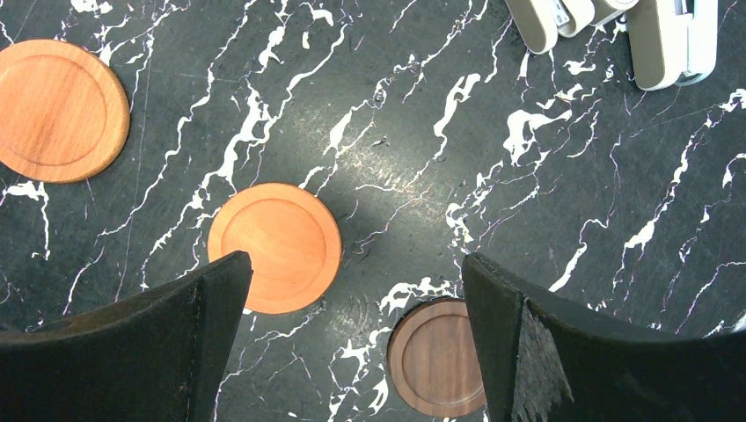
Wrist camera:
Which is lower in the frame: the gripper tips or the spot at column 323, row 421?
the spot at column 323, row 421

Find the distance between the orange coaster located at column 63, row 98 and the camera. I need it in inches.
around 9.5 inches

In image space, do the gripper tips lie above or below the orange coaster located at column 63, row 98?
below

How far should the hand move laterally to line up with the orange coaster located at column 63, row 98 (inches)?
left 7.4 inches

